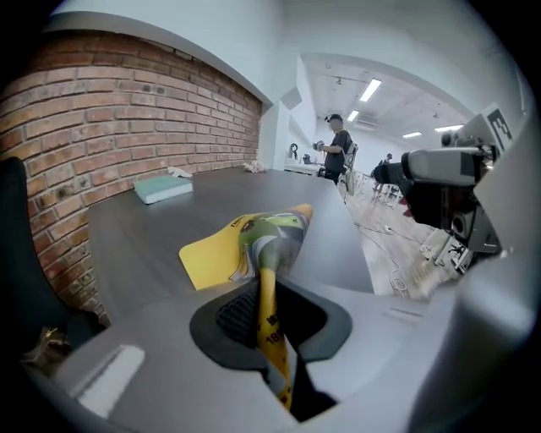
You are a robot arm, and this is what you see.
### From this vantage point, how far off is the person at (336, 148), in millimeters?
1580 millimeters, roughly.

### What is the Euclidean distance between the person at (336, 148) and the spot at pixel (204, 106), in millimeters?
Just about 1700 millimeters.

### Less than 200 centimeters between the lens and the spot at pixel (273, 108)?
Yes

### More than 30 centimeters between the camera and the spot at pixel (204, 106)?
Yes

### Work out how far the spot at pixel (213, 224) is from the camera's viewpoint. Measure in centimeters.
It's 24.8 centimeters away.

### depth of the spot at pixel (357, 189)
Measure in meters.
Roughly 4.755 meters from the viewpoint.

